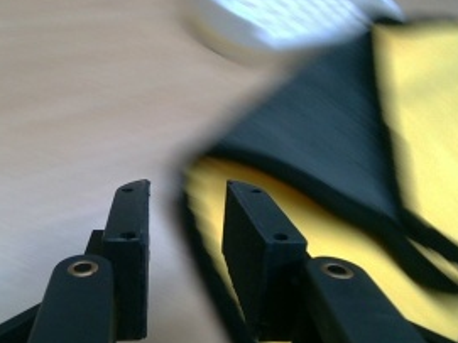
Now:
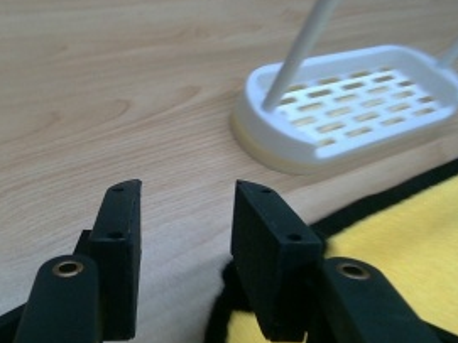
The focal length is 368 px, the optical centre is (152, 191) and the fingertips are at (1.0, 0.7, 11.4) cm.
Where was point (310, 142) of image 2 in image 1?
[252, 20]
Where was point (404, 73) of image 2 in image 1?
out of view
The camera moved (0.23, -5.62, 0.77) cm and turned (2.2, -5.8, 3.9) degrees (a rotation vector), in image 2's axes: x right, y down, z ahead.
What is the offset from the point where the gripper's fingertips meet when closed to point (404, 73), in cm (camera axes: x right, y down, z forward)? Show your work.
Match in image 1: out of view, so can't triangulate
Depth ≈ 26.5 cm
Right of the camera ≈ 18.4 cm
Down from the camera ≈ -8.6 cm
Offset = (right, down, depth) - fingertips = (18.4, -8.6, 26.5) - (1.0, 0.7, 11.4) = (17.4, -9.3, 15.1) cm
Is that point where the fingertips would close? no
